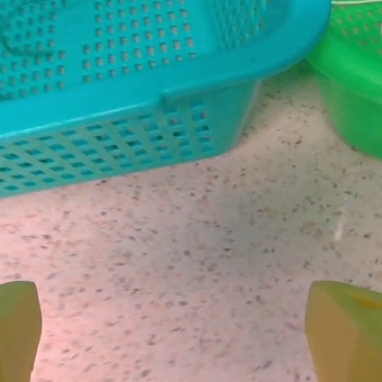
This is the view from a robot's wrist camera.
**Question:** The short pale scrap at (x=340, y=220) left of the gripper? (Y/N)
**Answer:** N

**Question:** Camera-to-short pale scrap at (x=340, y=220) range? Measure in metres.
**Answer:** 0.216 m

